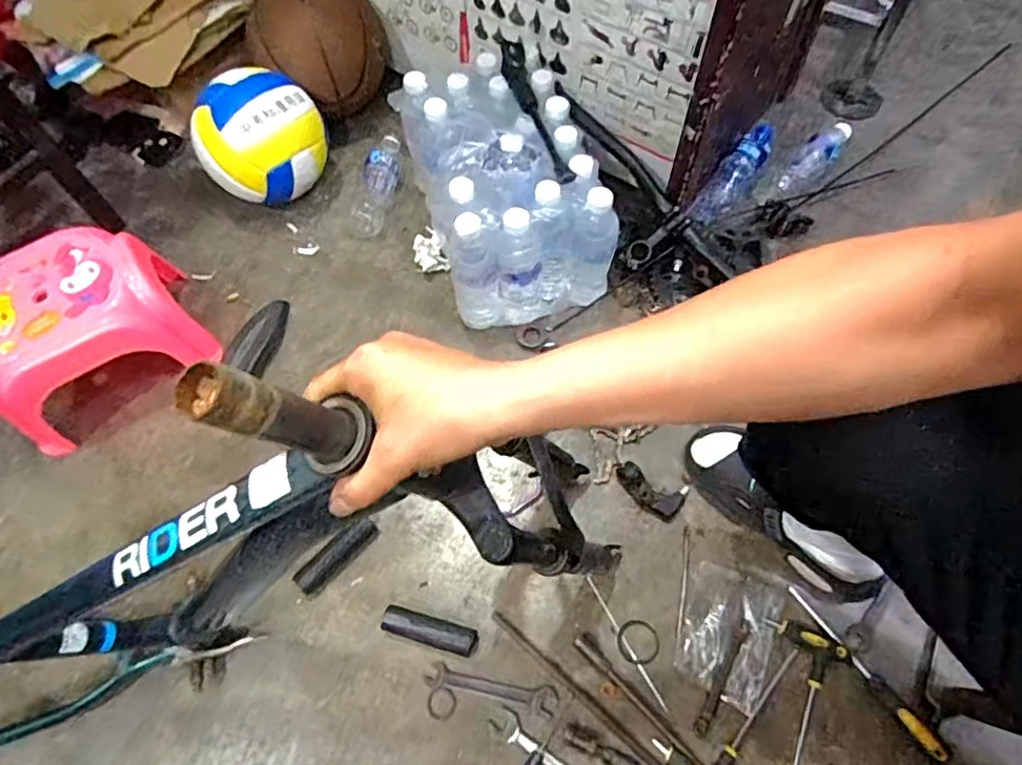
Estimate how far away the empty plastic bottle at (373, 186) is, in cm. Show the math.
Opposite edges: (392, 134), (363, 238)
True size parallel to the image plane ≈ 18.7 cm
Apparent size = sqrt((392 - 363)^2 + (238 - 134)^2) = 108 px
Focal length ≈ 610 px
Distance = focal length * true size / apparent size = 610 * 18.7 / 108 = 105.6 cm
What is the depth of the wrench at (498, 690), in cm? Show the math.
Opposite edges: (429, 690), (556, 689)
True size parallel to the image plane ≈ 15.4 cm
Apparent size = sqrt((556 - 429)^2 + (690 - 689)^2) = 127 px
Distance = focal length * true size / apparent size = 610 * 15.4 / 127 = 74.0 cm
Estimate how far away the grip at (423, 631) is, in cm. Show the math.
Opposite edges: (381, 617), (477, 645)
True size parallel to the image plane ≈ 12.4 cm
Apparent size = sqrt((477 - 381)^2 + (645 - 617)^2) = 100 px
Distance = focal length * true size / apparent size = 610 * 12.4 / 100 = 75.6 cm
